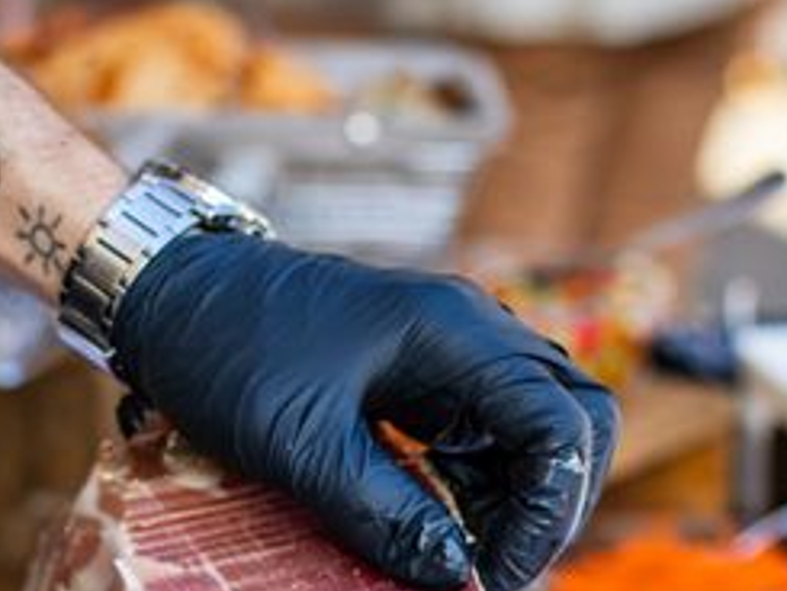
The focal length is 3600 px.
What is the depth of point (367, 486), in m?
1.140
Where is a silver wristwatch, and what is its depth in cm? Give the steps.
Location: (139, 245)
Endpoints: (59, 329), (207, 184)
Span in pixels = sqrt((207 - 59)**2 + (329 - 184)**2) = 207 px
Physical span ~ 7.3 cm
Distance = focal length * physical span / span in pixels = 3600 * 7.3 / 207 = 127.0 cm
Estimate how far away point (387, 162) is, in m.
1.829
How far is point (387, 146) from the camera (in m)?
1.817
